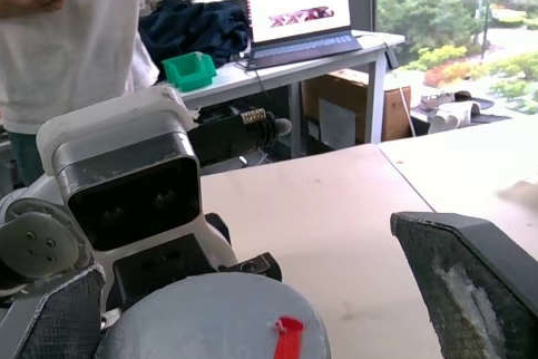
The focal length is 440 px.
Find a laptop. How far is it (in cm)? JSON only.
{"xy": [297, 13], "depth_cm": 133.3}
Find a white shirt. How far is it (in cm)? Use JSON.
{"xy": [72, 58], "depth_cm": 96.1}
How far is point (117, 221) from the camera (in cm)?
14.3
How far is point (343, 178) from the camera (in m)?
0.547
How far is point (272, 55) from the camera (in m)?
1.317
